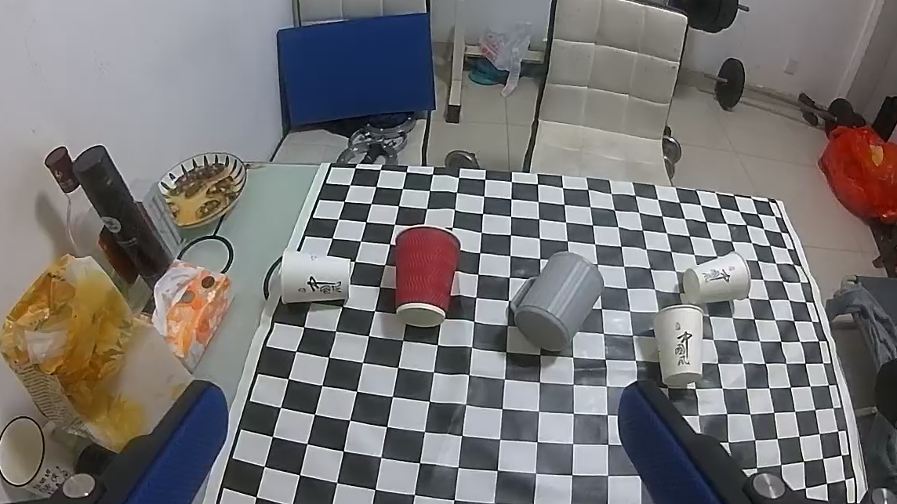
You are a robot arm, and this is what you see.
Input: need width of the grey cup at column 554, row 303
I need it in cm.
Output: Approx. 8.7 cm
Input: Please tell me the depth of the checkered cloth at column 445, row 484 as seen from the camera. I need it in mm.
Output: Approx. 494 mm
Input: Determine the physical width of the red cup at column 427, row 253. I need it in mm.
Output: Approx. 73 mm
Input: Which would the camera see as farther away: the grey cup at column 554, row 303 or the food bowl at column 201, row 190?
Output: The food bowl
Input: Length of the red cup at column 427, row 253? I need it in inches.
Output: Approx. 5.0 in
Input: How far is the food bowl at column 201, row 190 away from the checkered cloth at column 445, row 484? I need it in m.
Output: Approx. 0.625 m
